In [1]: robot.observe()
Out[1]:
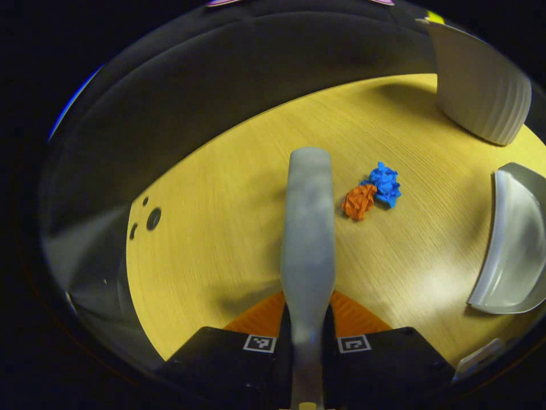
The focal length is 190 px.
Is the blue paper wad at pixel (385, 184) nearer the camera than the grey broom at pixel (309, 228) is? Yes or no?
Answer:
no
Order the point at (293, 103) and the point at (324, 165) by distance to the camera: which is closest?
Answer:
the point at (324, 165)
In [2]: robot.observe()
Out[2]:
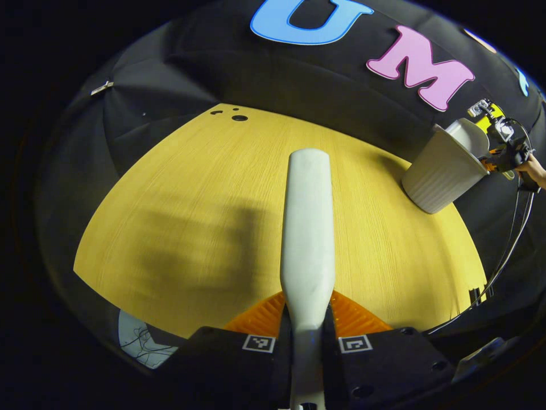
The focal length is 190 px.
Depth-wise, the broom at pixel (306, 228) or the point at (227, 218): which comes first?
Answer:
the broom at pixel (306, 228)
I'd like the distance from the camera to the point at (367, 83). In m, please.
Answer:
about 0.416 m
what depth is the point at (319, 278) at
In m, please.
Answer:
about 0.095 m
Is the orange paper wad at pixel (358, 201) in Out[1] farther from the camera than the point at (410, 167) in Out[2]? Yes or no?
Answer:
no
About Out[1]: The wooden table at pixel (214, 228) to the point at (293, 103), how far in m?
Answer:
about 0.307 m
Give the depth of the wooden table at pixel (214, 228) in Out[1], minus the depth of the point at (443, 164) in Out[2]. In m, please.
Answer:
-0.073 m
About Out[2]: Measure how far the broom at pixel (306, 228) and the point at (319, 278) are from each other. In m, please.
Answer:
about 0.036 m
